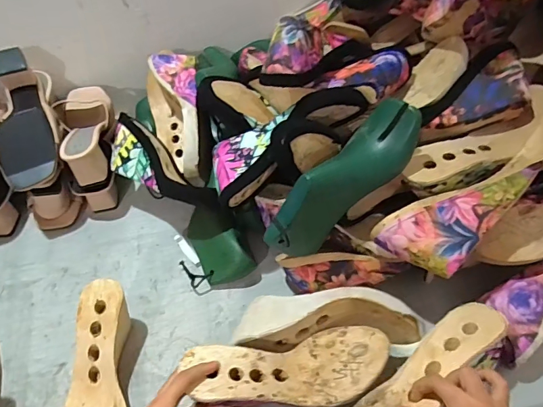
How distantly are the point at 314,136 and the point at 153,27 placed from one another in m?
0.433

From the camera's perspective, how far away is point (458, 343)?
0.478m

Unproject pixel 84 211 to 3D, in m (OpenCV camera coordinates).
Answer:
(-0.328, 0.015, 0.730)

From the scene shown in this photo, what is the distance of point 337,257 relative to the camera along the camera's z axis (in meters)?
0.557

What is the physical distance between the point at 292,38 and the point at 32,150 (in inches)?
20.53

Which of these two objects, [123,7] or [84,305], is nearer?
[84,305]

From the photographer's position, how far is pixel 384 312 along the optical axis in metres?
0.524

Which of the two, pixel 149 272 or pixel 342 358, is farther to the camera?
pixel 149 272

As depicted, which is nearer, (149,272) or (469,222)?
(469,222)

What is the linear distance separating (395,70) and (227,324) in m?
0.421

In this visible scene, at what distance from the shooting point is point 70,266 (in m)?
0.665

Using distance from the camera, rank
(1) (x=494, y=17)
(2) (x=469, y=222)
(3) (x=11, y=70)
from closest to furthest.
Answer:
1. (2) (x=469, y=222)
2. (1) (x=494, y=17)
3. (3) (x=11, y=70)

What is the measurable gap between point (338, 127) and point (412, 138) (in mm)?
124

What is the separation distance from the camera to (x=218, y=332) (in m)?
0.591

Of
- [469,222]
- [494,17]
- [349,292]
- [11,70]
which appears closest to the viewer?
[469,222]

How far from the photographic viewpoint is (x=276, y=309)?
21.26 inches

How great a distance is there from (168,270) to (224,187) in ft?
0.637

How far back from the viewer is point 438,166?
52.7 cm

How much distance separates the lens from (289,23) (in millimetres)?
525

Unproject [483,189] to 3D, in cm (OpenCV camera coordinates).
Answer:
(23.7, -1.5, 48.8)

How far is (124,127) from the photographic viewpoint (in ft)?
2.169

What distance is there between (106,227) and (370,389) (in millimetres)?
482

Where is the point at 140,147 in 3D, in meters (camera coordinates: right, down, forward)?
(-0.204, -0.087, 0.651)
